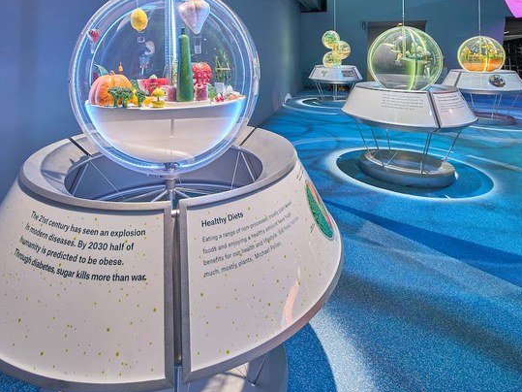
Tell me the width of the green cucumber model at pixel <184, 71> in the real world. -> around 0.04 m
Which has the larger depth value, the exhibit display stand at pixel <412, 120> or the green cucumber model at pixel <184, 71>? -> the exhibit display stand
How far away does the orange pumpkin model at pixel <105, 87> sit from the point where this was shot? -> around 1.33 m
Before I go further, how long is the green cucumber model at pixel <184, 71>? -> around 0.22 m
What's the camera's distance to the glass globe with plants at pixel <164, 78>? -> around 1.48 m
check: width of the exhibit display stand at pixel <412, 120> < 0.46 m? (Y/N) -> N
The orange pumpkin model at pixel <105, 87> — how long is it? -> around 0.12 m
